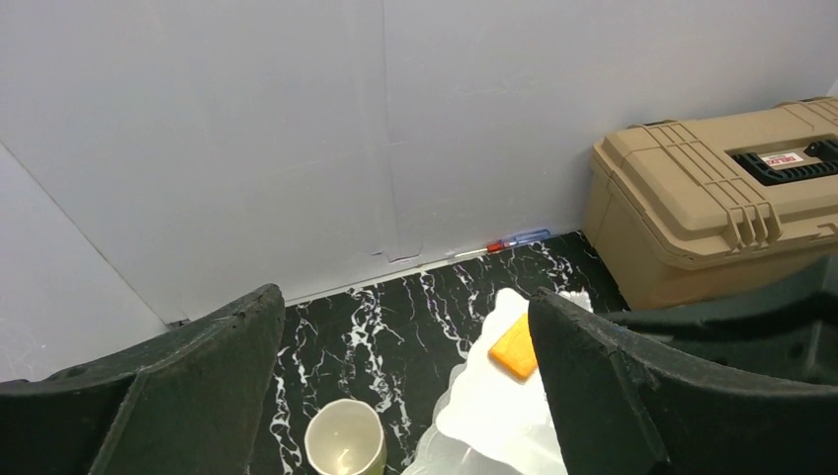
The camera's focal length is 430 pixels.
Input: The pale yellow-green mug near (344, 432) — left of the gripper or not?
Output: Yes
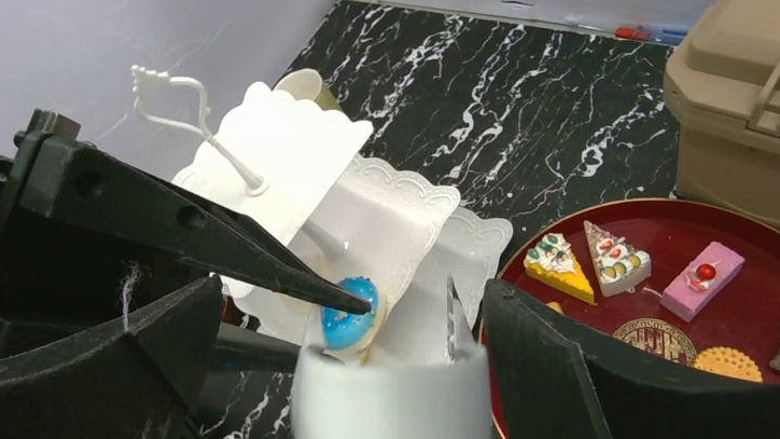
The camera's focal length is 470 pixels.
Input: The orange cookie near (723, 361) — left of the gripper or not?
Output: No
